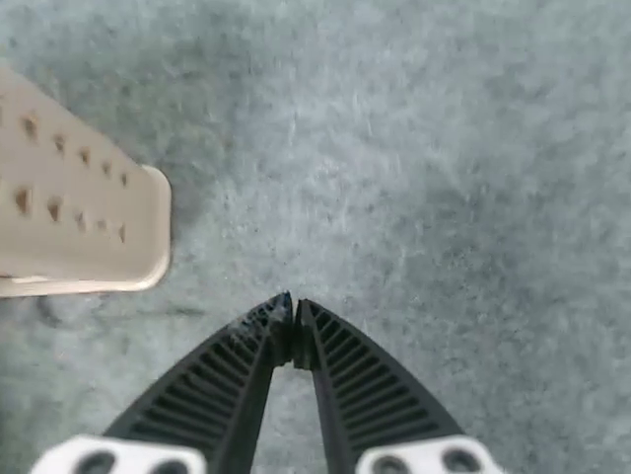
What's the depth of pixel 443,73 in this frame?
253 millimeters
I'd like the distance from the camera to pixel 356,26.
264 millimeters
If I'm looking through this camera, how far away is pixel 247,29?
273 millimeters
How much distance lies between pixel 356,26 and pixel 245,213, point to point?
128 millimeters
Depth comparison between pixel 245,213 and pixel 203,434: which is farther?
pixel 245,213
